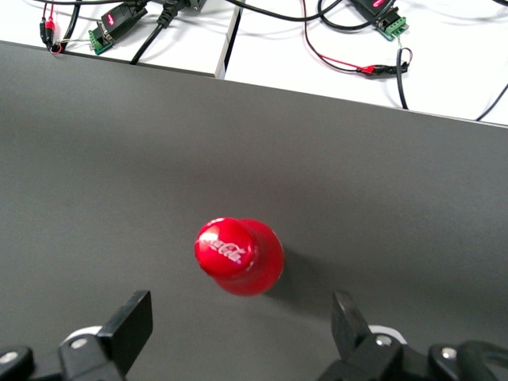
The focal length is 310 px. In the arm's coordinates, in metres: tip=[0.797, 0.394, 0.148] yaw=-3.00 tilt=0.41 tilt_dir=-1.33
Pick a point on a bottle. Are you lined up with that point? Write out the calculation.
Bottle: at (237, 255)
Spot straight below the gripper: (244, 293)
Gap right in the image ≈ 0.003 m
Gap up in the image ≈ 0.018 m
Image right, in the arm's axes = (cos(yaw), sin(yaw)) = (cos(-3.00), sin(-3.00)) = (-0.990, -0.141)
Image up, in the arm's axes = (-sin(yaw), cos(yaw)) = (0.141, -0.990)
Move = gap right × image right + gap up × image up = 0.003 × (-0.990, -0.141) + 0.018 × (0.141, -0.990) = (0.000, -0.018) m
Target = tip + move = (0.797, 0.394) + (0.000, -0.018) = (0.797, 0.376) m
Distance to move = √(0.000² + (-0.018)²) = 0.018 m
Lined up (within 0.02 m)? 0.018 < 0.02, so yes
